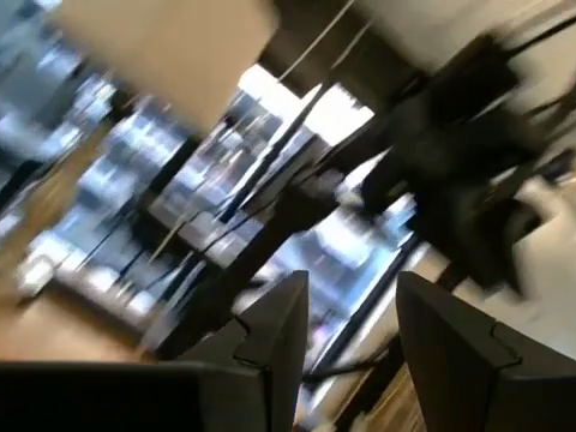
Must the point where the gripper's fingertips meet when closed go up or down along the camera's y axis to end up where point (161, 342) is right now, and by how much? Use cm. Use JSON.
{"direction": "down", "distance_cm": 20.7}

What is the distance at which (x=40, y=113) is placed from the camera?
282.5 centimetres

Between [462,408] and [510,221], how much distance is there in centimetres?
28.2

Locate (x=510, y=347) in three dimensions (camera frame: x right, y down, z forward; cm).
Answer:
(3.7, 2.2, 6.1)

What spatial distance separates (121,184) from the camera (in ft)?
9.715

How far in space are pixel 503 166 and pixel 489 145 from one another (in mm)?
25

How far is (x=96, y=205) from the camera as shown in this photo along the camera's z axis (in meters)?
2.934

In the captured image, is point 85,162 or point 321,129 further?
point 321,129

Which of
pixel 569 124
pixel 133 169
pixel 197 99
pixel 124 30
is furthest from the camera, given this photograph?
pixel 133 169

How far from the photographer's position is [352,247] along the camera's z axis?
11.604 feet

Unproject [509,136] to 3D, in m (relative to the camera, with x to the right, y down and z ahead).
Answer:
(0.166, -0.060, 0.279)

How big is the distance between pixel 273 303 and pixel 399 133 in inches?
12.29

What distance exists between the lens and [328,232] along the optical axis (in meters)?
3.562

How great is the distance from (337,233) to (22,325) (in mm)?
3110

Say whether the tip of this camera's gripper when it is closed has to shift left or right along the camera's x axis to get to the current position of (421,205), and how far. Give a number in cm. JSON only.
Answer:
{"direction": "right", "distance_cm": 8.1}

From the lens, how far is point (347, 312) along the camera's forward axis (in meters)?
3.452

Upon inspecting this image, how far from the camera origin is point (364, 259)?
3520 mm

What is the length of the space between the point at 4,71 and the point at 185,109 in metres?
3.095

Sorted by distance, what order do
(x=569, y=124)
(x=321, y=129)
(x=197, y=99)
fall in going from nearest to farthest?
(x=197, y=99), (x=569, y=124), (x=321, y=129)

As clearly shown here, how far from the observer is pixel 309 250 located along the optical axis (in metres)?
3.550

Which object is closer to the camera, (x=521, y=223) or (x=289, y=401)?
(x=289, y=401)

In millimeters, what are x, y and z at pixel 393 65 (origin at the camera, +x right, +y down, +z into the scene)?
(907, -1296, 3292)

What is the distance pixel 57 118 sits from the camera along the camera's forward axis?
9.122 feet

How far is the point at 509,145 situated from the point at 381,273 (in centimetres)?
332.2

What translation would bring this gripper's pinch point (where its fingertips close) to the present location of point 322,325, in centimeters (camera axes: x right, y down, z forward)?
(29.3, 96.4, 335.1)

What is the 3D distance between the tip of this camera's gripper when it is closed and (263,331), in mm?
45

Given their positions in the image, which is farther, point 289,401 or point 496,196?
point 496,196
